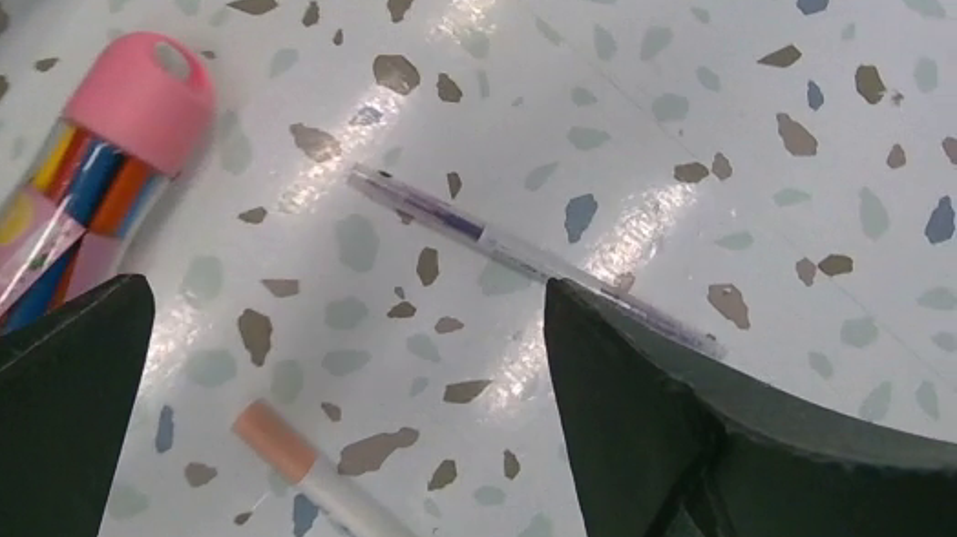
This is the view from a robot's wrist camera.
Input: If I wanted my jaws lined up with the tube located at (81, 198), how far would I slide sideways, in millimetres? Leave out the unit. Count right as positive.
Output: -87
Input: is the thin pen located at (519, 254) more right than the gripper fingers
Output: Yep.
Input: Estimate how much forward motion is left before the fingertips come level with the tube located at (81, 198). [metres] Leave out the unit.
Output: 0.064
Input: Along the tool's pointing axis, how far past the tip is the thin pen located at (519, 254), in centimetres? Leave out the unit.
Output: 7.6
